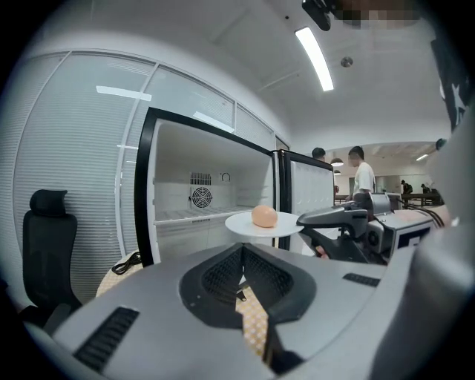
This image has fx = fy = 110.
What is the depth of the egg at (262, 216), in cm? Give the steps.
True size ≈ 4.7 cm
Edges: (251, 216), (277, 216)
Size in pixels = 277 - 251 = 26 px
Depth = focal length × true size / size in pixels = 110 × 4.7 / 26 = 19.9 cm
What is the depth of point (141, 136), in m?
0.147
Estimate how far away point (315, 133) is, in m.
2.364
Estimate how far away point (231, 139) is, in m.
0.282
